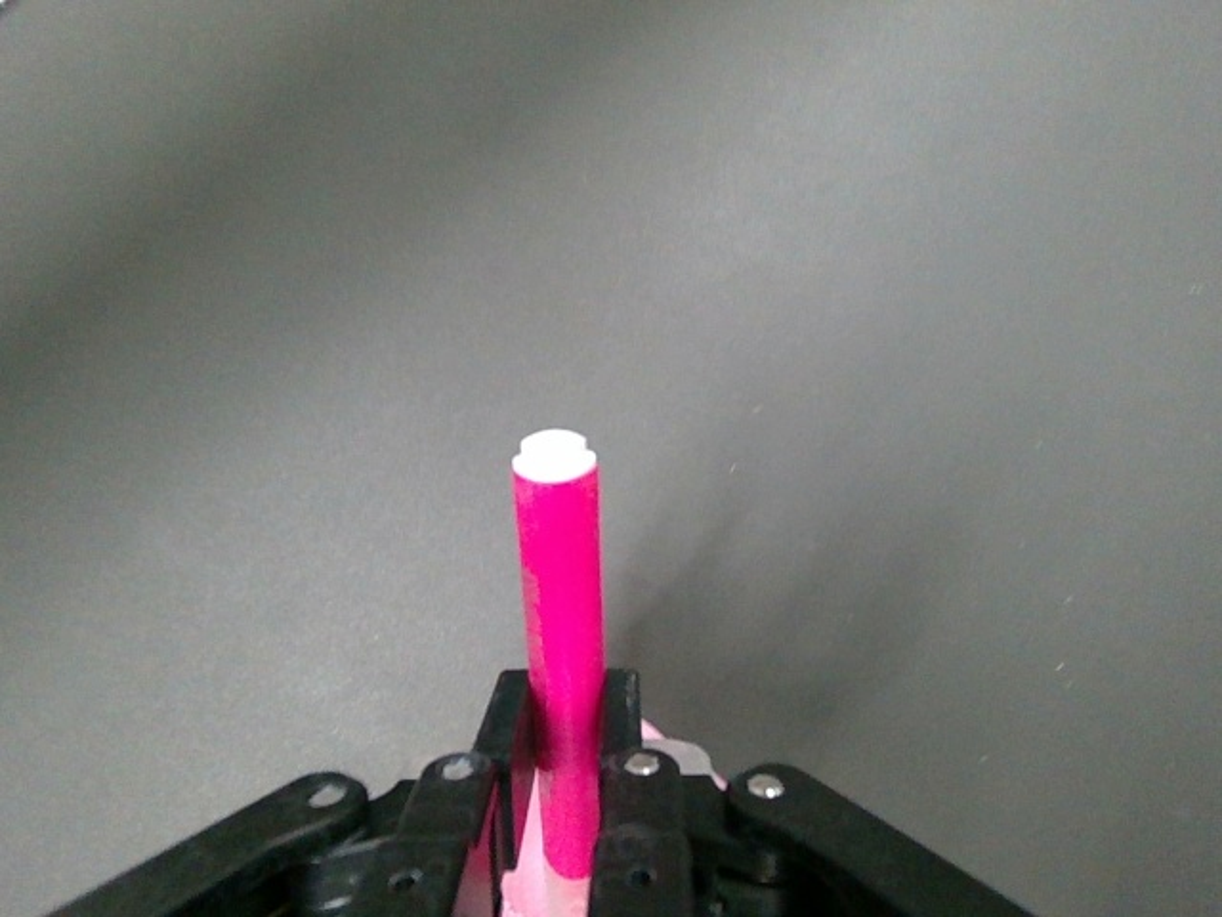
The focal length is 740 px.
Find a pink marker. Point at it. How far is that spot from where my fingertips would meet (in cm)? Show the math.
Where the fingertips would meet: pixel (570, 746), depth ≈ 16.4 cm
Pink marker: pixel (554, 467), depth ≈ 12.7 cm
Ahead = object depth - fingertip depth = 12.7 - 16.4 = -3.7 cm
Right of the fingertips ≈ 0.0 cm
Down from the fingertips ≈ -6.2 cm
Distance = √(ahead² + right² + down²) = √((-3.7)² + 0.0² + (-6.2)²) = 7.2 cm
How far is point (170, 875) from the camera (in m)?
0.09
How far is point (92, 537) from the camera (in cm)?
27.5
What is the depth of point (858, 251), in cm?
32.8
